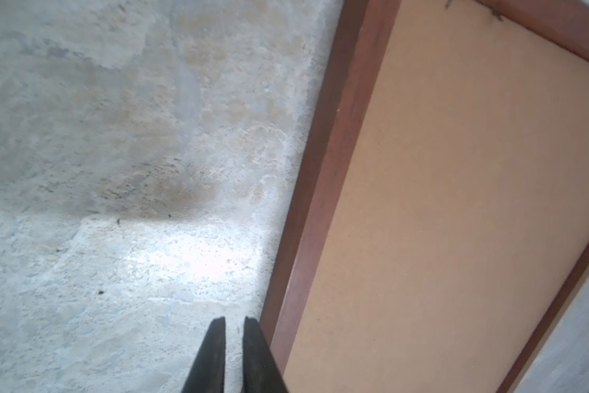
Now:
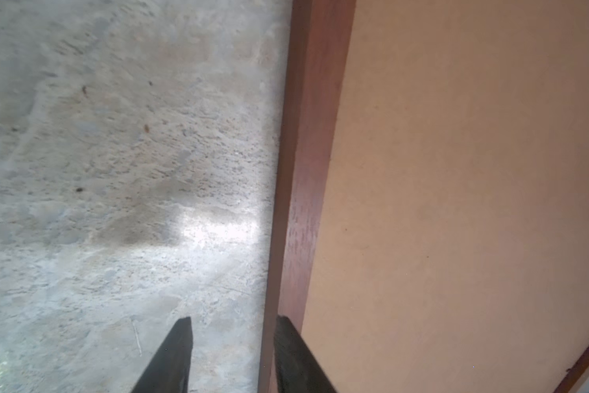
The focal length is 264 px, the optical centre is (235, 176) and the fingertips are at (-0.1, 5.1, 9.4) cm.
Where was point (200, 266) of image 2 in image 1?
[191, 347]
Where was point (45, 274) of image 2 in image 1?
[59, 360]
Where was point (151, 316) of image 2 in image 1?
[143, 391]
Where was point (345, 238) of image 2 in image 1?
[317, 325]
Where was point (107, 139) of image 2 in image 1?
[130, 255]
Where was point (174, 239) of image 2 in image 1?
[172, 327]
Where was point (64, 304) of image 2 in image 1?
[70, 384]
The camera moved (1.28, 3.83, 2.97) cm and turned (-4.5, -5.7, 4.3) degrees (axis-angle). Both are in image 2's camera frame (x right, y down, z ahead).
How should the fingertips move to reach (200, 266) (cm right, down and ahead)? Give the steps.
In image 1: (191, 347)
Lens distortion: small, but non-square pixels can throw off triangulation
Depth ≈ 12.3 cm
Right of the camera ≈ -1.6 cm
Down from the camera ≈ 3.9 cm
Offset = (right, down, depth) - fingertips = (-1.6, 3.9, 12.3) - (-0.1, 5.1, 9.4) = (-1.5, -1.2, 2.9) cm
Is that point where the fingertips would close? no
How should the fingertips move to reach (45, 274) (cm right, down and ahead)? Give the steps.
In image 1: (59, 360)
Lens distortion: small
Corrected for the turn = (59, 360) rotated by (4.5, 5.7, -4.3) degrees = (114, 332)
Shift in x = 114 - 45 = 69 px
Pixels from centre = 114 - 235 = -121 px
Depth = (focal length × move right - pixels from centre × move ahead) / shift = (264 × 1.28 - (-121) × 2.97) / 69 = (337.92 - (-359.37)) / 69 = 697.29 / 69 = 10.1 cm
Right of the camera ≈ -7.3 cm
Down from the camera ≈ 3.5 cm
Offset = (right, down, depth) - fingertips = (-7.3, 3.5, 10.1) - (-0.1, 5.1, 9.4) = (-7.2, -1.6, 0.7) cm
Is that point where the fingertips would close? no
